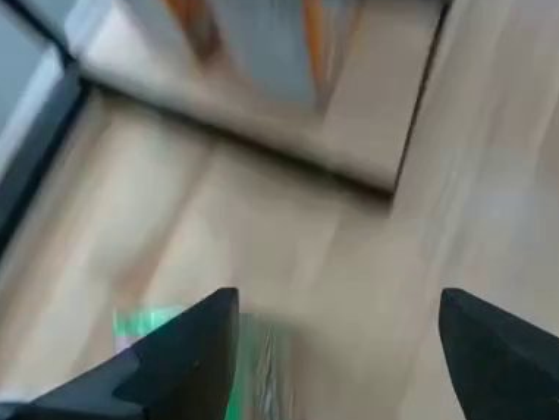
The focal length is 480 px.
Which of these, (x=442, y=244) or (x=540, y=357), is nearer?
(x=540, y=357)

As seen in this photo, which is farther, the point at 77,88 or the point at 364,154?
the point at 77,88

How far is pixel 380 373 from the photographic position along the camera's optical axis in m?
0.253

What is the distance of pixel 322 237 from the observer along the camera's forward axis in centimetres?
27.9

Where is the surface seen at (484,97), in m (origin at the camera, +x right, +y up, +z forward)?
(0.127, 0.069, 0.289)

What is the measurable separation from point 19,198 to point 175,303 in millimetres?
120

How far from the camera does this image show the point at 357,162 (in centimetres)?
24.0

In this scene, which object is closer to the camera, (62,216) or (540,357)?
(540,357)

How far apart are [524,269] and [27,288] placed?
0.295 metres

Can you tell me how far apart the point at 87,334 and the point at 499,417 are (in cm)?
25.7

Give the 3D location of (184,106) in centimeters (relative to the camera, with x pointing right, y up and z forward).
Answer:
(-5.4, 5.9, 27.6)

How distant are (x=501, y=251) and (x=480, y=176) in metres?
0.046

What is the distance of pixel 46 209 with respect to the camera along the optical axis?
0.310 meters

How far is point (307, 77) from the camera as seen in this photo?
221 mm

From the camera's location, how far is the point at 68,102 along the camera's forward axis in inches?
12.36

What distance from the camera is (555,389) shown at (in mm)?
63

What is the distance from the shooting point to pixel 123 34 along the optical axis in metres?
0.295

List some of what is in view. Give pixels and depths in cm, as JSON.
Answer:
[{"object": "green box", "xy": [256, 392], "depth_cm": 25.9}]
